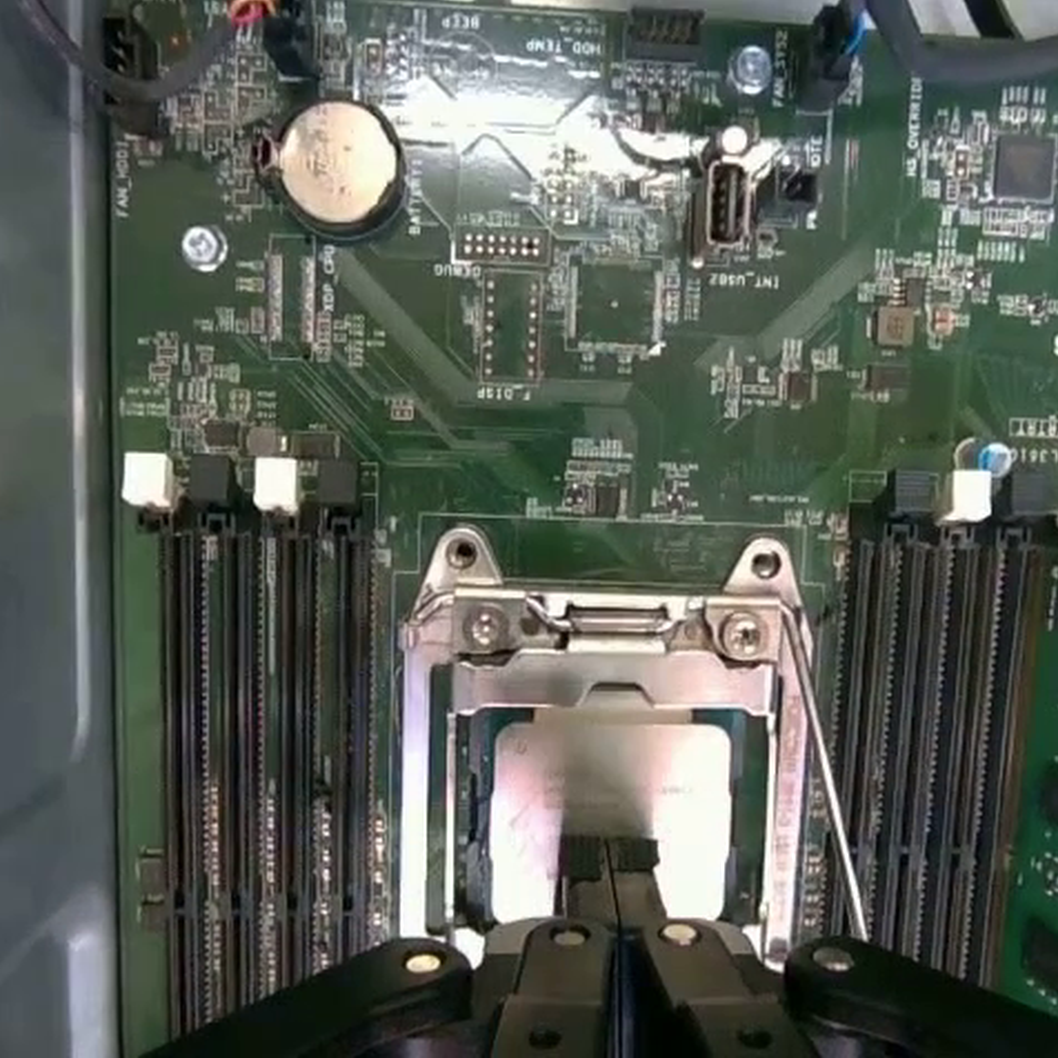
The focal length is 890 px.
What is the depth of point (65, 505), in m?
0.146
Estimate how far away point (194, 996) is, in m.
0.165
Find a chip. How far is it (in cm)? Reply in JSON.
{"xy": [1025, 158], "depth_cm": 15.9}
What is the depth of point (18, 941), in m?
0.136
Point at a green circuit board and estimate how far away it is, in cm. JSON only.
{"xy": [536, 374], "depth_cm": 15.8}
